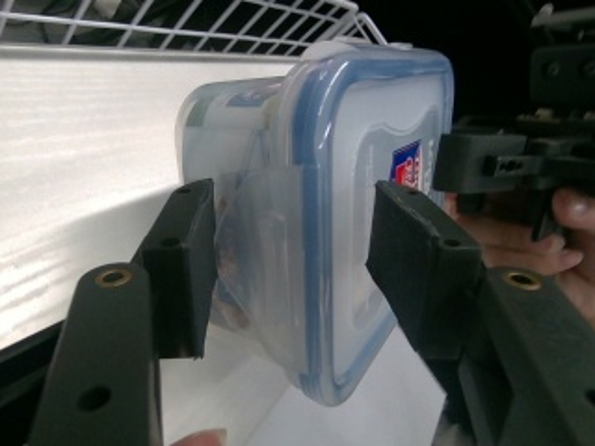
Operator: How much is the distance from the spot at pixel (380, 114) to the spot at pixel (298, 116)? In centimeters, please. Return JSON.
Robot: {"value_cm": 4.8}
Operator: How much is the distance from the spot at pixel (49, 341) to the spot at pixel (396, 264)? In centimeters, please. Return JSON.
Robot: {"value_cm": 7.3}
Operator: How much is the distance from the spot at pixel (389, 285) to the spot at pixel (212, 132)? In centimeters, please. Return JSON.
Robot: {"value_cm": 7.0}
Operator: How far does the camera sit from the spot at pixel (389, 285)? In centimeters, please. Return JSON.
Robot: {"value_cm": 9.9}
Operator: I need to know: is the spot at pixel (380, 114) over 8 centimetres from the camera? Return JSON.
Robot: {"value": true}
